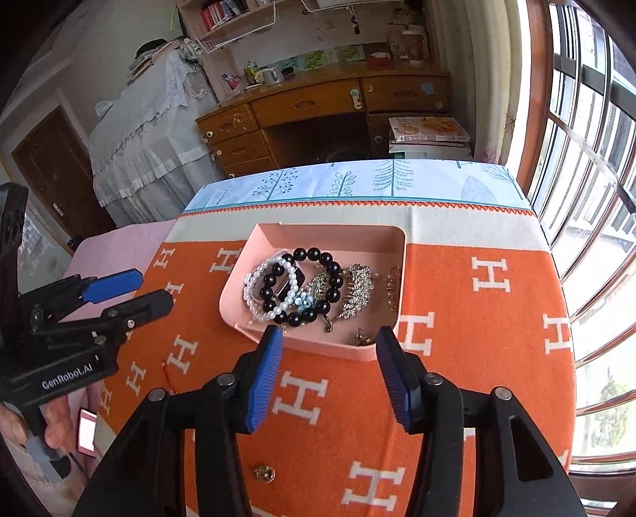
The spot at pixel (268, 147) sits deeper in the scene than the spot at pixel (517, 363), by 88.5 centimetres.
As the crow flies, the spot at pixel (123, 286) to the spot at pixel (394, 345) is 20.7 centimetres.
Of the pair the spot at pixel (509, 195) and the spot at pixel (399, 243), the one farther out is the spot at pixel (509, 195).
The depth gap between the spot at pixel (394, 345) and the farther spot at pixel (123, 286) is 5.6 centimetres.
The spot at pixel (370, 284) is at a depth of 23.6 centimetres.
